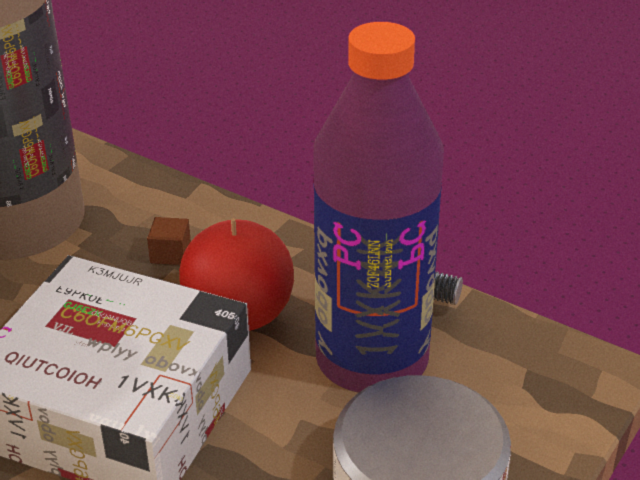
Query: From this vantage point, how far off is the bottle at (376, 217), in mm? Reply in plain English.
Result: 559 millimetres or so.
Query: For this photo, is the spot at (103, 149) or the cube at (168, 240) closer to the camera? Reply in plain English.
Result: The nearer one is the cube at (168, 240).
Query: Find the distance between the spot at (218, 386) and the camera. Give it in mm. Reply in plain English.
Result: Close to 607 millimetres.
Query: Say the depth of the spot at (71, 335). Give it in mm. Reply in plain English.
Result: Roughly 598 millimetres.
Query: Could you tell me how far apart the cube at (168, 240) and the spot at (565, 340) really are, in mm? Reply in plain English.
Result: Looks like 239 millimetres.
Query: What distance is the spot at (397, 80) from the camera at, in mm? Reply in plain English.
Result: About 537 millimetres from the camera.
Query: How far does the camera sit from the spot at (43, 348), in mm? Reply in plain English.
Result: About 591 millimetres.
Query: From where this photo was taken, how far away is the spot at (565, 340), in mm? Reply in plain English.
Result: Looks like 665 millimetres.
